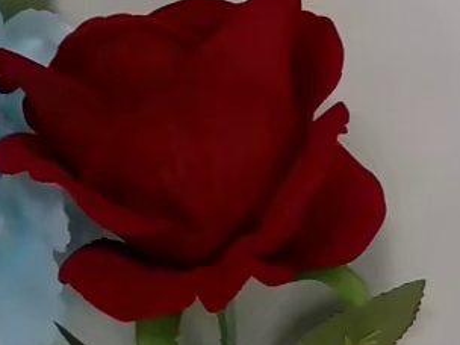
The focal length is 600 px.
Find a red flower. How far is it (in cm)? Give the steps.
Pixel: (206, 152)
Edges: (140, 15), (220, 309)
Span in the image = √((220 - 140)² + (309 - 15)²) = 305 px
True span ≈ 6.2 cm
Distance from the camera = focal length · true span / span in the image = 600 · 6.2 / 305 = 12.2 cm
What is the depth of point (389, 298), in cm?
17.4
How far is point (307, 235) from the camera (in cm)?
14.5
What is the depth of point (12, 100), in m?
0.14
